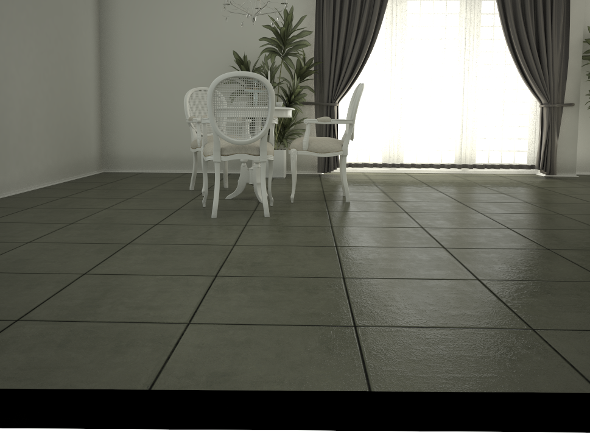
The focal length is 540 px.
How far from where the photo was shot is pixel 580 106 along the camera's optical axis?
731 cm

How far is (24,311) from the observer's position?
80.6 inches

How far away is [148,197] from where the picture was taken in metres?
4.99

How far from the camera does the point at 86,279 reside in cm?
244

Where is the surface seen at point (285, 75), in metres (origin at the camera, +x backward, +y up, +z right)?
(-7.03, 1.95, -0.12)

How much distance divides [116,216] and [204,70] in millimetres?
3616

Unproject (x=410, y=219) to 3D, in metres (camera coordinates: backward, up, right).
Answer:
(-3.99, 0.02, 0.85)

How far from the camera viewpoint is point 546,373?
1.59 m

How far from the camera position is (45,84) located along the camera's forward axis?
5.60m

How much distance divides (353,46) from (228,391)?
588cm

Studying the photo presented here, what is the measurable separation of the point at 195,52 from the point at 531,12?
4.38 metres

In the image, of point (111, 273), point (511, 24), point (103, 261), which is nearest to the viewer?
point (111, 273)

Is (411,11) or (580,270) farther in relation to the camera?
(411,11)

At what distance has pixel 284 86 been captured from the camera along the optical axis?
7.06 meters

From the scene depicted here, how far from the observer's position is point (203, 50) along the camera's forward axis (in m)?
6.99

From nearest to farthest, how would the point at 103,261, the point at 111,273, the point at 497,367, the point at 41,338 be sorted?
the point at 497,367 → the point at 41,338 → the point at 111,273 → the point at 103,261

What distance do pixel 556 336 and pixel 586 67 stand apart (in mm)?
6674

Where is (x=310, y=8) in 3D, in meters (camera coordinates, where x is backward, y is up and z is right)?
(-6.86, 2.80, 0.21)

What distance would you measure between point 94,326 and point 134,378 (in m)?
0.44

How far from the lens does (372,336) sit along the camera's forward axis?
1.85 metres

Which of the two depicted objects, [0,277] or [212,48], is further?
[212,48]

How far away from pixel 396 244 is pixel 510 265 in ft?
2.16

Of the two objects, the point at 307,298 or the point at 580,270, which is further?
the point at 580,270
